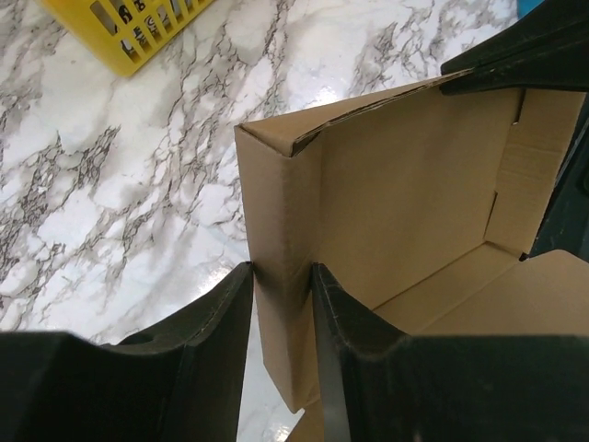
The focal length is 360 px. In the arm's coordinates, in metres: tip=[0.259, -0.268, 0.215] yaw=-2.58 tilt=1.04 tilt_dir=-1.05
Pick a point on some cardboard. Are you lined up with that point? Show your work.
Cardboard: at (416, 183)
Spot straight below the gripper: (281, 270)
Offset right in the picture ≈ 0.073 m
Offset up in the picture ≈ 0.048 m
Picture right, in the arm's axes = (cos(yaw), sin(yaw)) = (cos(-2.58), sin(-2.58)) = (-0.846, -0.533)
Picture up, in the arm's axes = (-sin(yaw), cos(yaw)) = (0.533, -0.846)
Move = offset right × picture right + offset up × picture up = 0.073 × (-0.846, -0.533) + 0.048 × (0.533, -0.846) = (-0.036, -0.080) m
Target = tip + move = (0.259, -0.268) + (-0.036, -0.080) = (0.223, -0.348) m
Distance to move = √((-0.036)² + (-0.080)²) = 0.088 m
Lined up (within 0.02 m)? 0.088 ≥ 0.02, so no
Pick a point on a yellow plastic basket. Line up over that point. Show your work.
Yellow plastic basket: at (123, 31)
Spot straight below the gripper: (281, 270)
Offset right in the picture ≈ -0.126 m
Offset up in the picture ≈ 0.198 m
Picture right, in the arm's axes = (cos(yaw), sin(yaw)) = (cos(-2.58), sin(-2.58)) = (-0.846, -0.533)
Picture up, in the arm's axes = (-sin(yaw), cos(yaw)) = (0.533, -0.846)
Move = offset right × picture right + offset up × picture up = -0.126 × (-0.846, -0.533) + 0.198 × (0.533, -0.846) = (0.212, -0.100) m
Target = tip + move = (0.259, -0.268) + (0.212, -0.100) = (0.471, -0.368) m
Distance to move = √(0.212² + (-0.100)²) = 0.234 m
Already lined up (within 0.02 m)? 0.234 ≥ 0.02, so no
